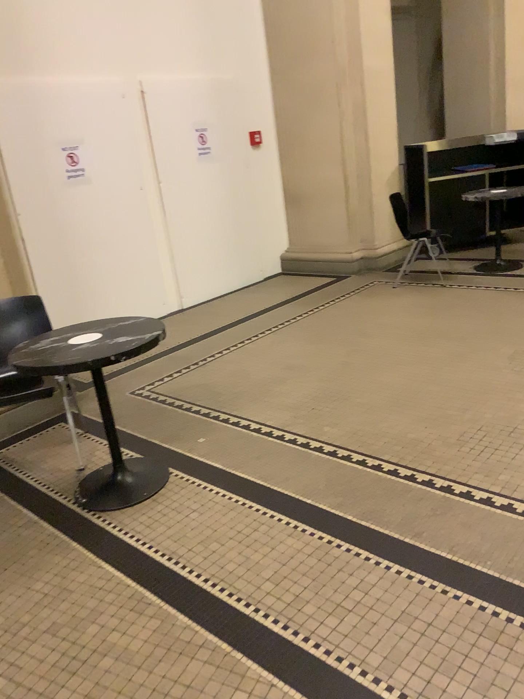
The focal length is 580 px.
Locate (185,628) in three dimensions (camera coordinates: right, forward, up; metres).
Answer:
(-0.23, 1.80, -0.89)

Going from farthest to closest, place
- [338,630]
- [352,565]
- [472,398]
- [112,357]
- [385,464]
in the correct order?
[472,398], [385,464], [112,357], [352,565], [338,630]

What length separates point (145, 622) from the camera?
1.85 m

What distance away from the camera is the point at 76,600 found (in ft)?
6.52

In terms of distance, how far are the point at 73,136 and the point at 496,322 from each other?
3610 millimetres

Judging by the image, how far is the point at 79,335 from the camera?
2578mm

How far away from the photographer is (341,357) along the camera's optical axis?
3863 mm

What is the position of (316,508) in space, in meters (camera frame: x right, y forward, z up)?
(0.22, 2.32, -0.66)

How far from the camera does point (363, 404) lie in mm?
3160

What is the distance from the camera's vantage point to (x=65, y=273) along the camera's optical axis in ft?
15.7

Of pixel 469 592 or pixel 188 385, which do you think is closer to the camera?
pixel 469 592

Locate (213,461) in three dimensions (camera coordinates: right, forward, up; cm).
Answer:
(-23, 279, -58)

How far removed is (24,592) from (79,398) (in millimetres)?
1651

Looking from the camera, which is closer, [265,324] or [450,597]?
[450,597]

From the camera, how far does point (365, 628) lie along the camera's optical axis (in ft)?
5.60

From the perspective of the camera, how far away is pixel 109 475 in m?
2.76

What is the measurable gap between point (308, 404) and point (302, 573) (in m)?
1.36

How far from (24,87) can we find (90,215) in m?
1.06

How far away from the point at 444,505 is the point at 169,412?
1724mm

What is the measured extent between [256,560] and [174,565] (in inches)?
11.8

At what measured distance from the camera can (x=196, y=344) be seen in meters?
4.52

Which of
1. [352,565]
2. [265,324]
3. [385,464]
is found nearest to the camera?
[352,565]
